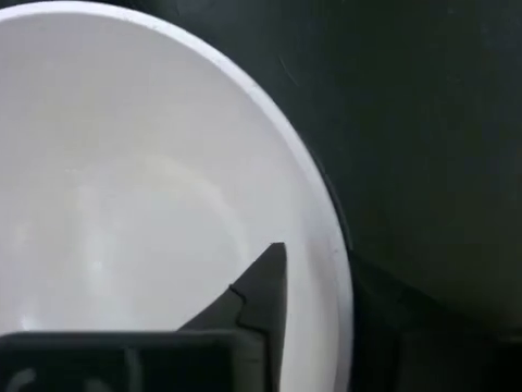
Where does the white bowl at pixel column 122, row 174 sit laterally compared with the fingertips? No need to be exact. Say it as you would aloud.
Left eight centimetres
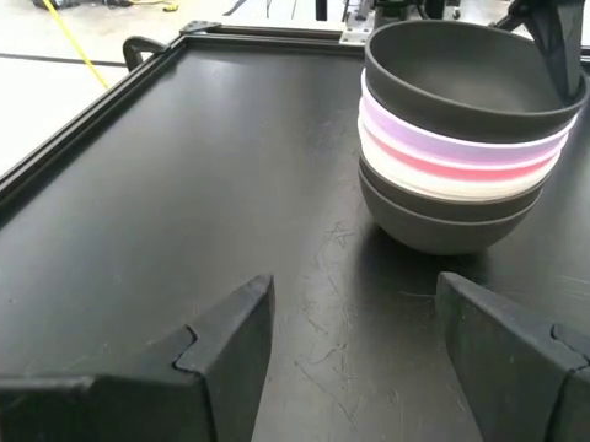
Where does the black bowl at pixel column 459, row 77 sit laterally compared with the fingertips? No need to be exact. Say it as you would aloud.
Right eleven centimetres
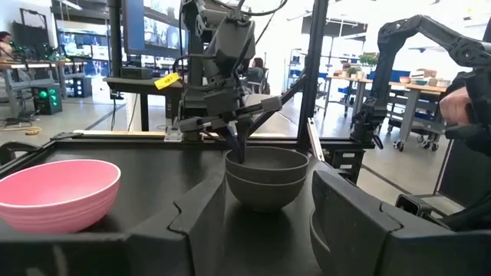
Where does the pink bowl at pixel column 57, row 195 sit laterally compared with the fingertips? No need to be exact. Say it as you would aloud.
Left thirty-two centimetres
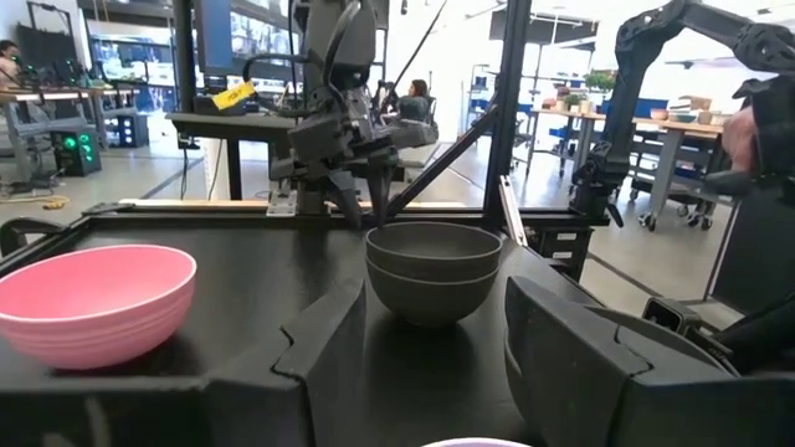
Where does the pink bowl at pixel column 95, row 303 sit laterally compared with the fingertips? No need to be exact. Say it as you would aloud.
Left thirty-two centimetres
